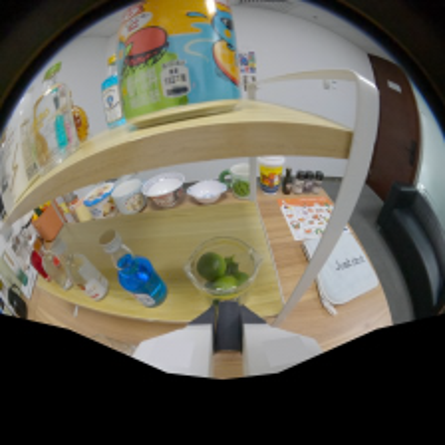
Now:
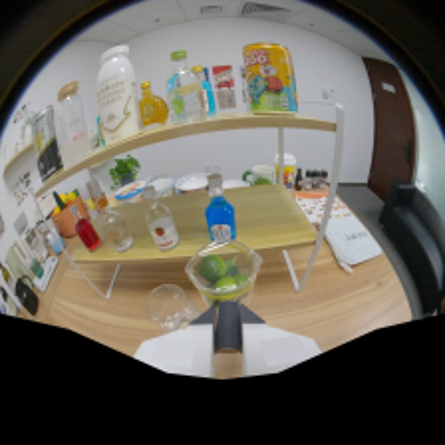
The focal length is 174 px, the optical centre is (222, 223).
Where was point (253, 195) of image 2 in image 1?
[209, 223]
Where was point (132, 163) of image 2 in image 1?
hidden
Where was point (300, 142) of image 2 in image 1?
hidden
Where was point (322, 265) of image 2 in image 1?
[301, 303]
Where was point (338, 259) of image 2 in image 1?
[322, 296]
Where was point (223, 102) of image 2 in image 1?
hidden
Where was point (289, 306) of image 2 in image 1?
hidden
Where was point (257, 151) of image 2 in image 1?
hidden
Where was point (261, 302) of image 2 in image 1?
hidden
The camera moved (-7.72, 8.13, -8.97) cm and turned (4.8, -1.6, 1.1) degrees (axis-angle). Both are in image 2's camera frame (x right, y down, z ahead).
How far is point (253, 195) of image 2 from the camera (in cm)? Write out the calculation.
In image 1: (209, 223)
Lens distortion: small
With the camera's turn undone = (209, 223) rotated by (-4.8, 1.6, -1.1) degrees = (214, 238)
Shift in y = 238 - 195 = 43 px
Pixels from centre = 238 - 223 = 15 px
Depth = (focal length × move down - pixels from centre × move ahead) / shift = (174 × 8.13 - 15 × (-8.97)) / 43 = (1414.62 - (-134.55)) / 43 = 1549.17 / 43 = 36.0 cm
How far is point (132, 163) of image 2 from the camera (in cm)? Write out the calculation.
In image 1: hidden, so can't triangulate
Estimated depth ≈ 128.3 cm
